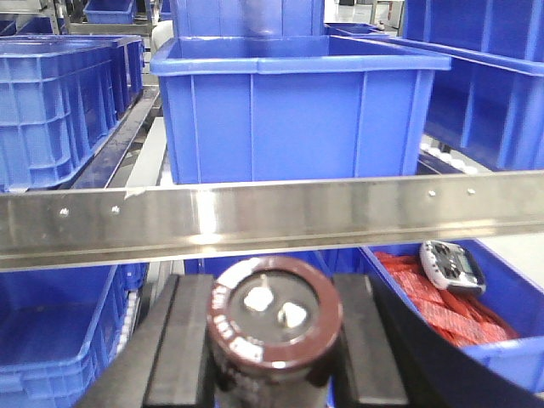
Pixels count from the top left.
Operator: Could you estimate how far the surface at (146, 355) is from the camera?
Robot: 3.2 inches
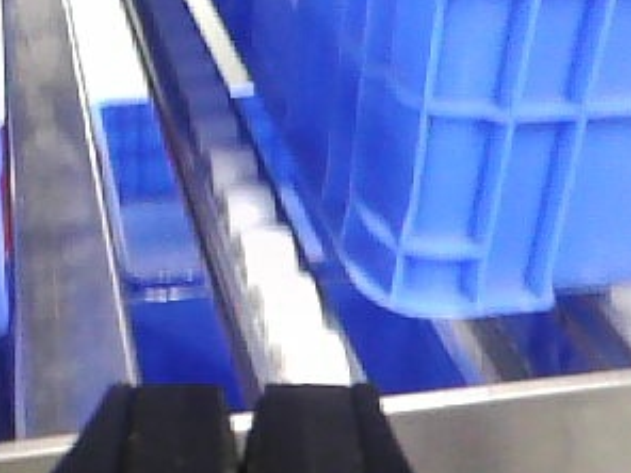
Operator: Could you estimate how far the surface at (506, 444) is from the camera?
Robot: 13.5 inches
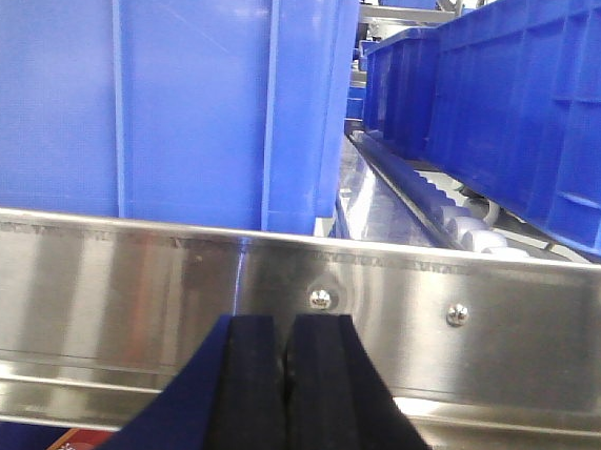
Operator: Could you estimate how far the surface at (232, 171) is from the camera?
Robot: 9.3 inches
